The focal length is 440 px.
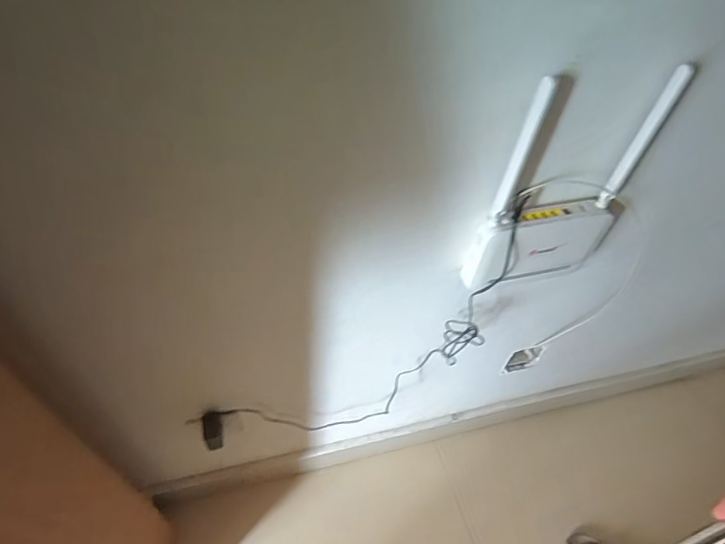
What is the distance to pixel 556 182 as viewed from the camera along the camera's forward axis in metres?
0.562

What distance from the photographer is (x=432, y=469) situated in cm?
116.6

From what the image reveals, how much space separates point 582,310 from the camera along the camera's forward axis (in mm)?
878

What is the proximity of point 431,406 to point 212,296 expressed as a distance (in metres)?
0.633

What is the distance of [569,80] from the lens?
1.492 feet

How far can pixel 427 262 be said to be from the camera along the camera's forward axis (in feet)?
2.041

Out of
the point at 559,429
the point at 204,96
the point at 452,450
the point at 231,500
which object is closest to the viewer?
the point at 204,96

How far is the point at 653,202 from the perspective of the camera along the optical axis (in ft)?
2.231

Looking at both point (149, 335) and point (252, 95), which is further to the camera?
point (149, 335)

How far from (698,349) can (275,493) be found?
49.89 inches

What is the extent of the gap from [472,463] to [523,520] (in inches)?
7.72

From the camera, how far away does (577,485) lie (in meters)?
1.303

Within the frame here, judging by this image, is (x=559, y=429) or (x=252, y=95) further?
(x=559, y=429)

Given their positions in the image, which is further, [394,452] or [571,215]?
[394,452]

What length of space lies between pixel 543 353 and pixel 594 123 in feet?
2.000

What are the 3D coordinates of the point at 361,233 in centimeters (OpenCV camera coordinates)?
(-0.2, -4.9, 55.1)

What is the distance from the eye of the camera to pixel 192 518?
102.1 cm

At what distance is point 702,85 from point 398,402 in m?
0.736

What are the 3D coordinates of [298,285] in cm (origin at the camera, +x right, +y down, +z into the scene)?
(-8.7, 1.8, 59.9)

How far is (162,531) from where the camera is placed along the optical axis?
2.768ft

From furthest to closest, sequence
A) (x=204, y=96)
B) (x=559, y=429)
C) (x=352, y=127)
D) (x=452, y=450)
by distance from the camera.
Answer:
(x=559, y=429) → (x=452, y=450) → (x=352, y=127) → (x=204, y=96)

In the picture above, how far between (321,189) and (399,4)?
215 millimetres

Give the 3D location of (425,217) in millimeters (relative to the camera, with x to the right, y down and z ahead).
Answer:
(79, -68, 554)
